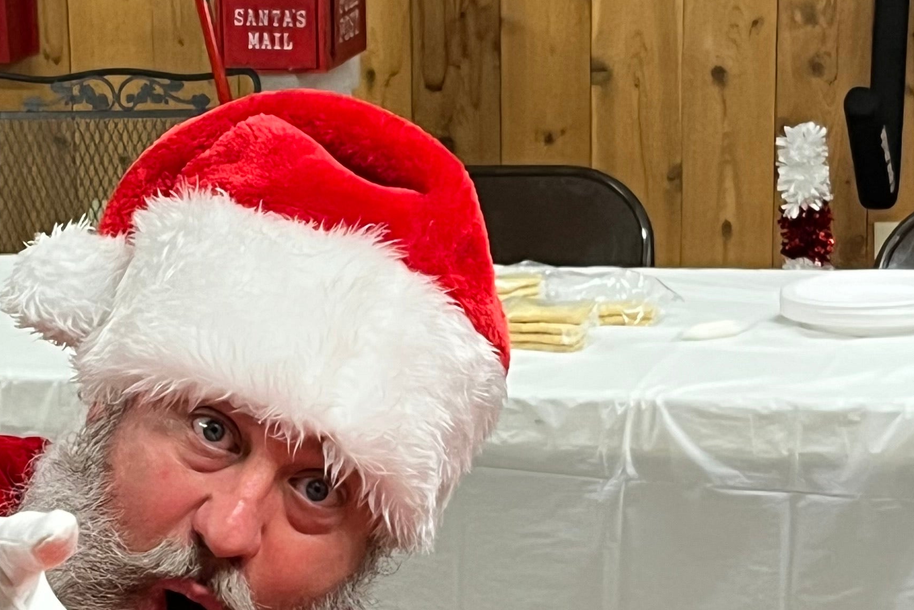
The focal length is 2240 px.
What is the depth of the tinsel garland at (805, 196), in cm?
480.1
